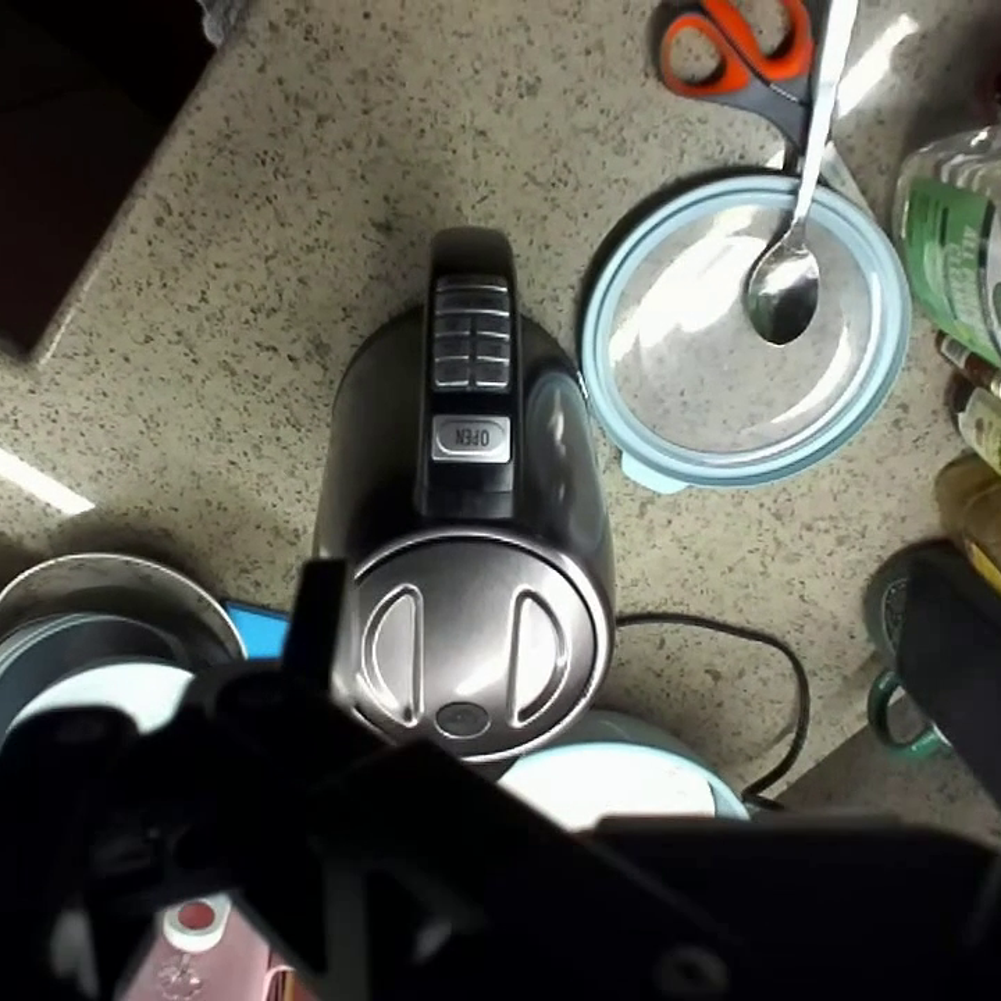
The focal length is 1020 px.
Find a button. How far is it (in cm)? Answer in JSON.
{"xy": [473, 440], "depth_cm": 39.1}
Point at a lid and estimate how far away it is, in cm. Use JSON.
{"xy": [726, 408], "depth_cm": 62.7}
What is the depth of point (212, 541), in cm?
67.3
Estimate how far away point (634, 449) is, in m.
0.633
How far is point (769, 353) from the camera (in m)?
0.610
